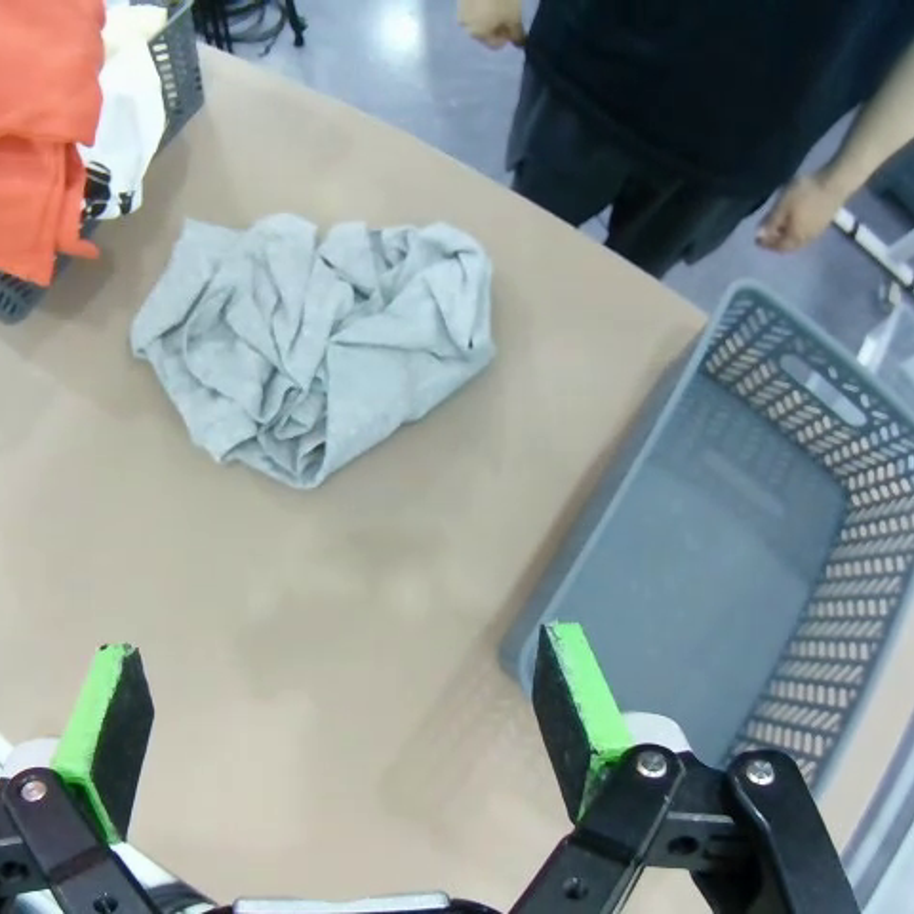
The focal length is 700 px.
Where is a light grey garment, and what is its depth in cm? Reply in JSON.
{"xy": [322, 343], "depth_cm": 46.3}
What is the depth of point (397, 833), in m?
0.45
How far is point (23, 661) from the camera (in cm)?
46.7
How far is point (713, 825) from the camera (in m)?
0.09
